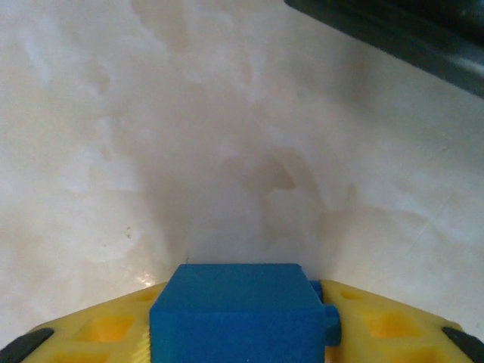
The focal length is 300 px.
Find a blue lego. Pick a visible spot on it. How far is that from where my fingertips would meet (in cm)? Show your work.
Where the fingertips would meet: at (244, 297), depth ≈ 9.3 cm
Blue lego: at (217, 313), depth ≈ 6.6 cm
Forward = object depth - fingertip depth = 6.6 - 9.3 = -2.7 cm
Right of the fingertips ≈ -0.6 cm
Down from the fingertips ≈ -0.7 cm
Total distance = √(forward² + right² + down²) = √((-2.7)² + (-0.6)² + (-0.7)²) = 2.9 cm
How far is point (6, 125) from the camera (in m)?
0.102
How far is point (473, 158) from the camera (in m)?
0.088
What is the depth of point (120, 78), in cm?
9.7
